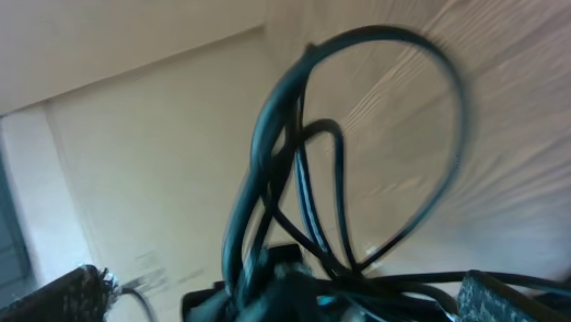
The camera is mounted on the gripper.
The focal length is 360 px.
Relative to the camera, is the surface at [235, 173] nearer than the surface at [384, 125]?
no

Say the depth of the surface at [113, 130]. Use centimetres. Tell me briefly.
101.1 cm, roughly.

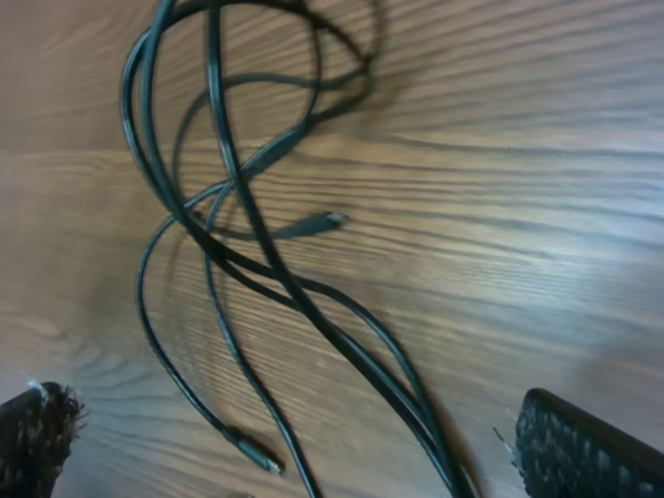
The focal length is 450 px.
Relative to the camera, is the surface at [299, 321] nearer than the surface at [204, 74]?
yes

Say the depth of the surface at [462, 163]. Use centimetres. Tell me briefly.
20.3 cm, roughly.

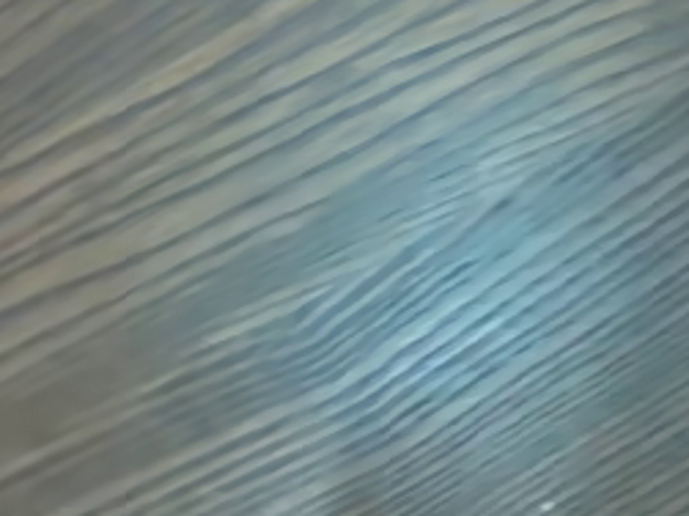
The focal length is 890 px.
Relative to the camera, is the surface at [100, 281] nearer than the surface at [629, 366]?
no

Say the depth of the surface at [531, 39]. Use centimetres. Tell me briefly.
21.5 cm, roughly.

